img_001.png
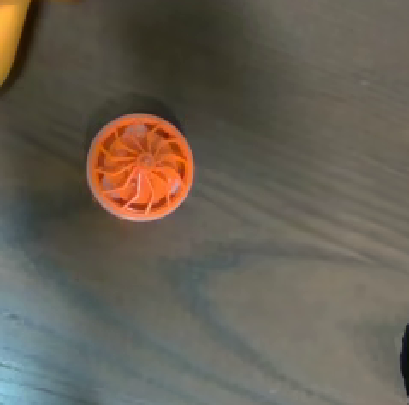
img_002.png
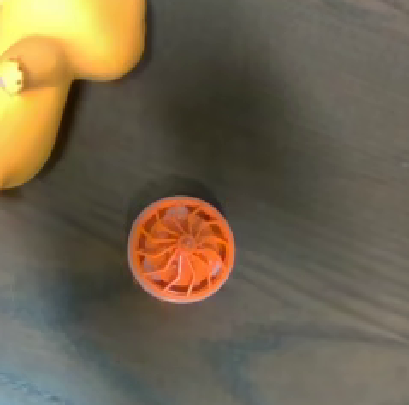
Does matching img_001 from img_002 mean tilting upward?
no
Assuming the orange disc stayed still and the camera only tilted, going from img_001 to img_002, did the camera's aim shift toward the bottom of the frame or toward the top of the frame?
toward the top of the frame
